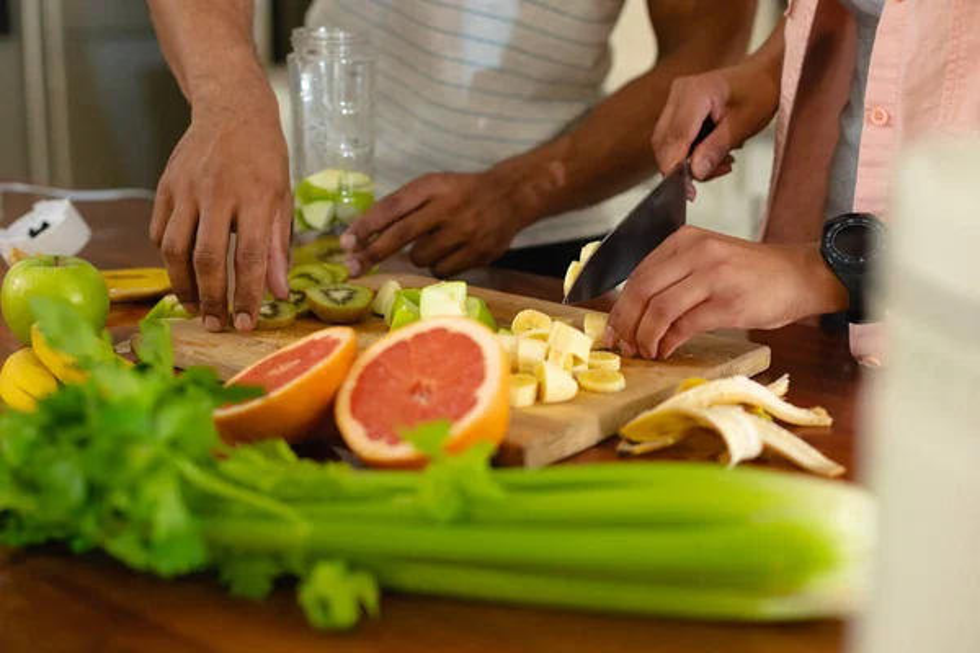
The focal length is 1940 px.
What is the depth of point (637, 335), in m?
1.363
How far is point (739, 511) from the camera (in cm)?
97.9
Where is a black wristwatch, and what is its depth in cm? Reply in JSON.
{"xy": [855, 258], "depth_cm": 135.5}
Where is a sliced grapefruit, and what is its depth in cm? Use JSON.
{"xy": [425, 390], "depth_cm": 114.9}
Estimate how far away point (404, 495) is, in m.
1.016
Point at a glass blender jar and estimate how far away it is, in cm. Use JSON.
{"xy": [330, 129], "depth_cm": 174.7}
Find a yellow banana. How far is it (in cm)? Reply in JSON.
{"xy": [62, 359], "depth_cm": 127.3}
